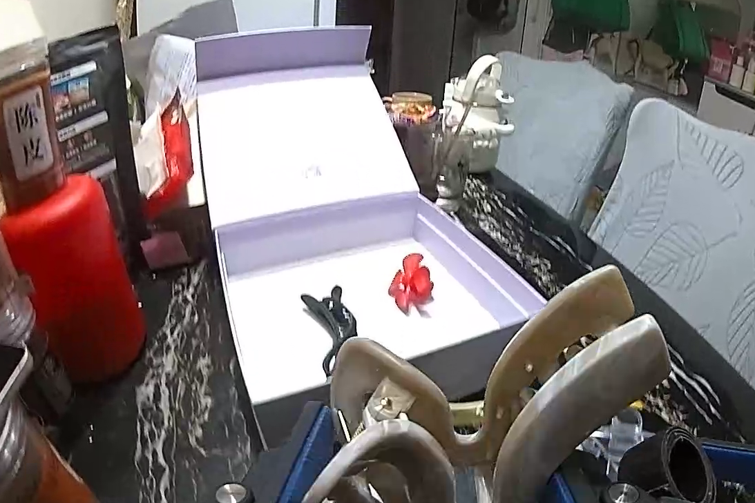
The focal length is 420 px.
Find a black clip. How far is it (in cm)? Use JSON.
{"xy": [331, 317], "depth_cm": 33.6}
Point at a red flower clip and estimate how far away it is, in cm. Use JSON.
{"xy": [410, 286], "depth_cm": 37.5}
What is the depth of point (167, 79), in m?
0.454
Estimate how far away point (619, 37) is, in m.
1.805
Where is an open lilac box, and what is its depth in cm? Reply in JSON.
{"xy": [367, 277], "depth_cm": 41.5}
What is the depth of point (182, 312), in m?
0.354
